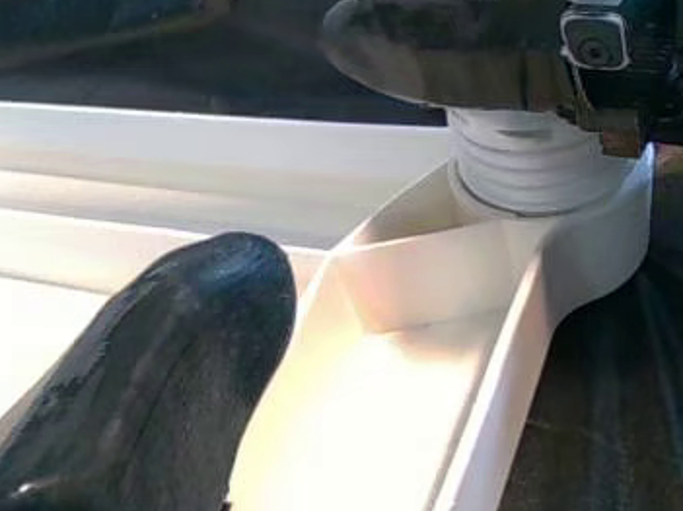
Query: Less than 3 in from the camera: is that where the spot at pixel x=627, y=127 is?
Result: no
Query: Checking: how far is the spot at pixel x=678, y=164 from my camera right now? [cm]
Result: 23.9 cm
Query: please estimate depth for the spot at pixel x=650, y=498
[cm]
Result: 16.9 cm
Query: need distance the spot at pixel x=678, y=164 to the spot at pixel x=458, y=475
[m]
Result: 0.141 m
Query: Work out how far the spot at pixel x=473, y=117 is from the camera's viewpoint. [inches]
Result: 7.4 in
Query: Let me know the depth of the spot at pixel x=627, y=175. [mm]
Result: 195 mm
